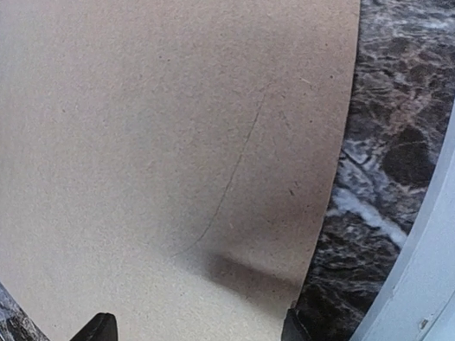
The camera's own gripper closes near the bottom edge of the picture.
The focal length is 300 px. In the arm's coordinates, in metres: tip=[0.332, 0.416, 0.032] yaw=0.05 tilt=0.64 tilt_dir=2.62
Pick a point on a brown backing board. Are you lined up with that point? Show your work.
Brown backing board: pixel (156, 115)
Going straight down, the gripper lands at: (224, 306)
Gap right in the picture ~ -0.031 m
Gap up in the picture ~ 0.074 m
Picture right, in the arm's axes = (cos(yaw), sin(yaw)) = (cos(0.05), sin(0.05)) = (0.999, 0.050)
Picture up, in the arm's axes = (-sin(yaw), cos(yaw)) = (-0.050, 0.999)
Move = gap right * picture right + gap up * picture up = -0.031 * (0.999, 0.050) + 0.074 * (-0.050, 0.999) = (-0.035, 0.072) m
Goal = tip + move = (0.332, 0.416) + (-0.035, 0.072) = (0.297, 0.488) m
Distance to move = sqrt((-0.035)**2 + 0.072**2) = 0.080 m
Lined up (within 0.02 m)? 0.080 >= 0.02, so no
